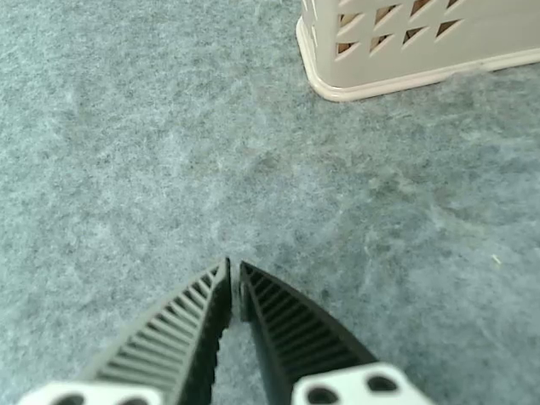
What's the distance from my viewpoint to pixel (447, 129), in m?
It's roughly 0.170 meters from the lens.
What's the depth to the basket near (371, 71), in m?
0.172 meters.
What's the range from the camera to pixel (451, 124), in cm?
Its depth is about 17.1 centimeters.
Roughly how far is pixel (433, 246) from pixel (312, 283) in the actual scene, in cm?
My estimate is 4.9 centimeters.
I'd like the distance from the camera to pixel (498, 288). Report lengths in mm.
Close to 145 millimeters.
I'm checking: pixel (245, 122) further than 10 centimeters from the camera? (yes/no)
Yes.
